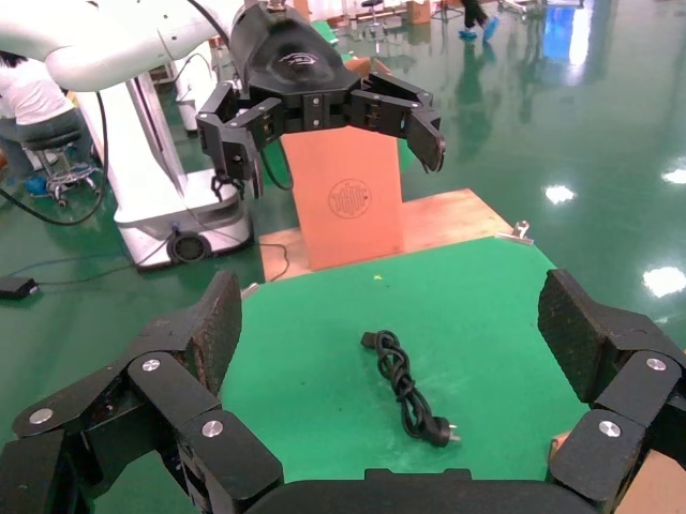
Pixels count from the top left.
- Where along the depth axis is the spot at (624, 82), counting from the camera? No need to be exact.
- around 3.3 metres
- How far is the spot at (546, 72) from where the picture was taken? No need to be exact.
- around 3.7 metres
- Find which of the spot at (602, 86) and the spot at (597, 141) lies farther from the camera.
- the spot at (602, 86)
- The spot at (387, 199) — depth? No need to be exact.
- around 1.8 metres
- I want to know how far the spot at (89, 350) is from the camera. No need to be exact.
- around 2.0 metres
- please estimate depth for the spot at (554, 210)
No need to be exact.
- around 2.2 metres
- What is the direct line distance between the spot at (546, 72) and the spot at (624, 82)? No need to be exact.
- around 0.6 metres
